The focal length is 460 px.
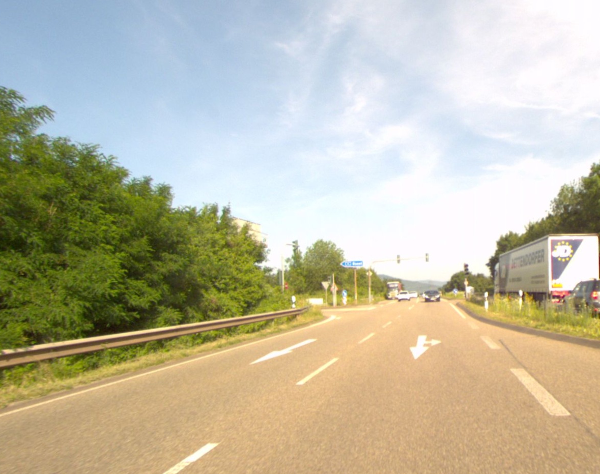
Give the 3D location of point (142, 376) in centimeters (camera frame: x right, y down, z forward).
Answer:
(-315, 303, 1103)

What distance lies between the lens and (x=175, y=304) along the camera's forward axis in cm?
1961

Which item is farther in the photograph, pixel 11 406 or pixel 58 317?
pixel 58 317

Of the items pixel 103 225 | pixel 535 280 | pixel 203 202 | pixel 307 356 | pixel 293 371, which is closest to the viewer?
pixel 293 371

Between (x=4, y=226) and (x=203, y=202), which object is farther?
(x=203, y=202)

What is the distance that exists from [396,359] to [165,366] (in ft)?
17.9

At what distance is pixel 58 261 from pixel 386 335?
31.7ft

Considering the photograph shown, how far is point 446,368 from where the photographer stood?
8.62m

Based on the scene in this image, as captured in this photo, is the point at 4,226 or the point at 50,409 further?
the point at 4,226

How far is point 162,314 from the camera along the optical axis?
680 inches

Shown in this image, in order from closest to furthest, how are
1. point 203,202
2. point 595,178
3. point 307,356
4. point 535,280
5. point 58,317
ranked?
1. point 307,356
2. point 58,317
3. point 535,280
4. point 203,202
5. point 595,178

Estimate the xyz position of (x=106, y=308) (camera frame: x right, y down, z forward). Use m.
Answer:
(-5.26, 2.18, 15.53)

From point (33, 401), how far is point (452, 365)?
7199 mm

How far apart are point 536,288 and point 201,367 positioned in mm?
19042

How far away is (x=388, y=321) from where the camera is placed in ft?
77.1

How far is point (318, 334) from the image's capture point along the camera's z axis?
18.6 metres

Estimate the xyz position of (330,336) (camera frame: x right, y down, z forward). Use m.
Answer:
(1.22, 3.64, 17.06)

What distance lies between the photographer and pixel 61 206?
15023 mm

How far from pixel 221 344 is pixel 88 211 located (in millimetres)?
5319

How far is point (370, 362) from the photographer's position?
10291mm

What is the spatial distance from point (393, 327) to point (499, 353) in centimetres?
924

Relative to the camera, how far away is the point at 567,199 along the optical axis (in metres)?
50.6

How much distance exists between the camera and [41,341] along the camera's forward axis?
14364 mm
